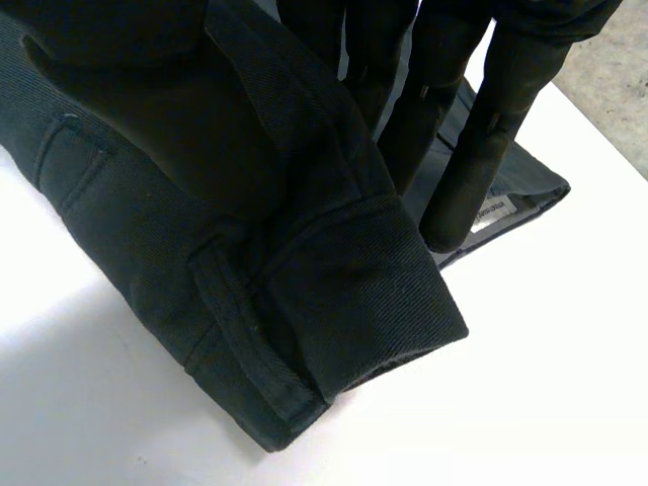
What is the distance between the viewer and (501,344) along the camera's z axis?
0.224 metres

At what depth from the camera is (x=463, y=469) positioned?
174 millimetres

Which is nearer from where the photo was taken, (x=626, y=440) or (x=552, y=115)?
(x=626, y=440)

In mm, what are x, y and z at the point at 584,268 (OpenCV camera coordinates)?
(212, 23, 317)

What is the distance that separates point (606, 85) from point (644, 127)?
0.079 meters

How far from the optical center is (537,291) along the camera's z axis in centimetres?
26.8

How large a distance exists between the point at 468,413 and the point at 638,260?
312 mm

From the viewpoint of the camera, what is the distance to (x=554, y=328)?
255mm

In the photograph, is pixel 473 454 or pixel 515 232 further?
pixel 515 232

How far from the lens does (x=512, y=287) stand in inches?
10.12

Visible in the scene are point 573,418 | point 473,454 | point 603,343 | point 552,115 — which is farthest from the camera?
point 552,115

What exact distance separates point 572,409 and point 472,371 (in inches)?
2.87

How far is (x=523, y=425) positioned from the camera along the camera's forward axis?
201 mm

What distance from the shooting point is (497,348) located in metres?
0.221

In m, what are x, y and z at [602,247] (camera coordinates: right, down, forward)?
(0.254, 0.007, 0.356)

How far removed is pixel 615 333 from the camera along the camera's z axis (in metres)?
0.288

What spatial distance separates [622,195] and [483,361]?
391 mm

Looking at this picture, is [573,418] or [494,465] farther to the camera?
[573,418]

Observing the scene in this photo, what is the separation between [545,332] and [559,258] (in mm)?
83

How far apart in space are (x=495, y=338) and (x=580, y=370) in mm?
71

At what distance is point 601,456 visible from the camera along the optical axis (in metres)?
0.214

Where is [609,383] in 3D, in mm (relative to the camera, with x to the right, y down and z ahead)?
(184, 92, 252)

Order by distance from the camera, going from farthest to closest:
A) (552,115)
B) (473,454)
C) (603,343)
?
(552,115), (603,343), (473,454)
